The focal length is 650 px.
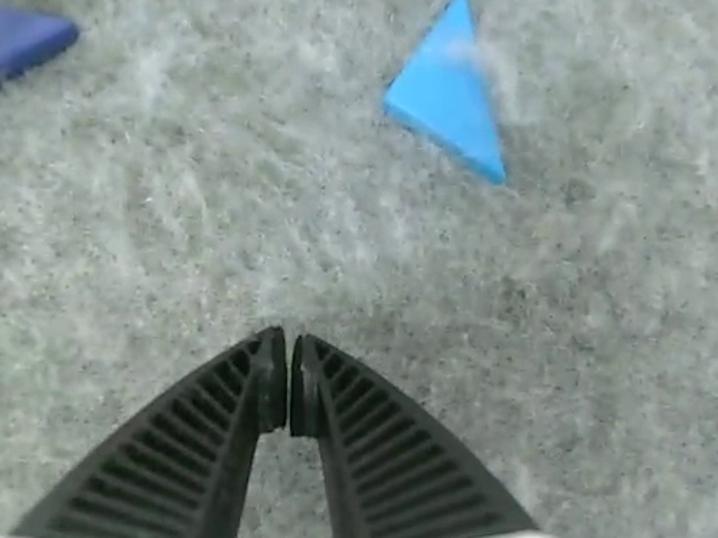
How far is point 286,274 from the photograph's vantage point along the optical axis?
15.2cm

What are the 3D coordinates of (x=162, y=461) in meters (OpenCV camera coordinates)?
(-0.028, 0.028, 0.094)

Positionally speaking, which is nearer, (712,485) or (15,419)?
(15,419)

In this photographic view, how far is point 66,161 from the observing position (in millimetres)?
144

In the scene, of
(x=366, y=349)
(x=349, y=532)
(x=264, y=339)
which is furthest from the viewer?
(x=366, y=349)

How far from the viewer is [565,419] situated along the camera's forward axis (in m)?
0.162

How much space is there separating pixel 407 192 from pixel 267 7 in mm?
57

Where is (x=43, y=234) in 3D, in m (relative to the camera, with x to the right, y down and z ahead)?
(-0.070, -0.008, 0.141)

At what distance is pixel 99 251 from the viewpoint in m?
0.144

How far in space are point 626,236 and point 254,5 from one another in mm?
112

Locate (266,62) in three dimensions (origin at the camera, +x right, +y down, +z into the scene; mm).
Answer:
(-23, -51, 156)

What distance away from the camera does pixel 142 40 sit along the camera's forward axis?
0.151m

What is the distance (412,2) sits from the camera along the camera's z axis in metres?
0.166

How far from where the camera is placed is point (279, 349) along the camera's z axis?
5.12 inches

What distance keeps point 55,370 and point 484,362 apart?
9.8cm

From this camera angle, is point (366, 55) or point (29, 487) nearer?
point (29, 487)

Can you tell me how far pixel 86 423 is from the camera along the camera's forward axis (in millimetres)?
139

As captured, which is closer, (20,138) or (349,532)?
(349,532)

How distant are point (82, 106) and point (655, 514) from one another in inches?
6.64

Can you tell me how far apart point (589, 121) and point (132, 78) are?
116 mm

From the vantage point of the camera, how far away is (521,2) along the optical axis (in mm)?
172

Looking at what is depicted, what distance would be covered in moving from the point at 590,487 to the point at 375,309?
0.224ft

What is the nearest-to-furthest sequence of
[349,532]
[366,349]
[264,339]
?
1. [349,532]
2. [264,339]
3. [366,349]
